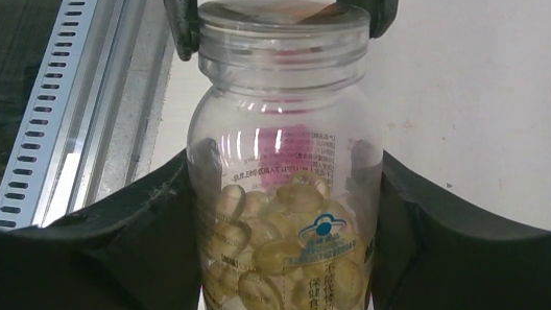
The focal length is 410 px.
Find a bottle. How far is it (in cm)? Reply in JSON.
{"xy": [285, 137], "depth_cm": 8.7}
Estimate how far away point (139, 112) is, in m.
0.344
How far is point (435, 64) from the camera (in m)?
0.329
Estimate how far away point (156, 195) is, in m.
0.090
